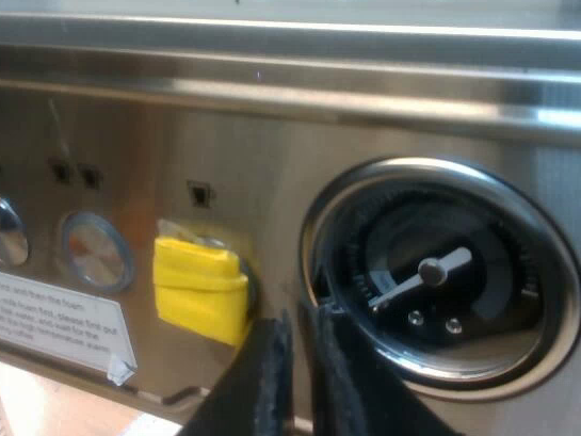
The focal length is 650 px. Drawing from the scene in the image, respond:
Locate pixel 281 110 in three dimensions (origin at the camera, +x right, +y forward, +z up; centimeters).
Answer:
(-0.1, 10.5, 1.7)

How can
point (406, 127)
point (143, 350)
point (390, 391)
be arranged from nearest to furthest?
point (390, 391) → point (406, 127) → point (143, 350)

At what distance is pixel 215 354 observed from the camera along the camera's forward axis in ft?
0.450

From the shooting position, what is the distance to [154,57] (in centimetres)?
11.2

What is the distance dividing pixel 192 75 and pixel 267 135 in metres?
0.016

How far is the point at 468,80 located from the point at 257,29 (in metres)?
0.033

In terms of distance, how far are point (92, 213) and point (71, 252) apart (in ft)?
0.046

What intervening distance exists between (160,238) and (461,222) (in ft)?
0.189

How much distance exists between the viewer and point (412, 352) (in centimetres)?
11.6

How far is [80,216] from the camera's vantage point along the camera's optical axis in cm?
13.9

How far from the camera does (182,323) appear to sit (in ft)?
0.433

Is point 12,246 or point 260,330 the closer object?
point 260,330

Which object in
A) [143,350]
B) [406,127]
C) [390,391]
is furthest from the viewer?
[143,350]

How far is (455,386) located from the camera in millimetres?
112

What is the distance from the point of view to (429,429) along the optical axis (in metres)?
0.070

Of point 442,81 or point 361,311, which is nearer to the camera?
point 442,81

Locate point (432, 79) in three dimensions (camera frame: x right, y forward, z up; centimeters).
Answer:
(2.0, 9.4, 2.0)

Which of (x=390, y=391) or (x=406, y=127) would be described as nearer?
(x=390, y=391)

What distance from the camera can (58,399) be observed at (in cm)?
49.6

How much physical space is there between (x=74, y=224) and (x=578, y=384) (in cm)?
10.2

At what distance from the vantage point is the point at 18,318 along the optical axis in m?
0.166

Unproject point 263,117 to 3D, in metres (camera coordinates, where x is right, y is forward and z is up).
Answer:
(-0.004, 0.107, 0.016)

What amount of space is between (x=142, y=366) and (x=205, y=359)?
2.0 centimetres
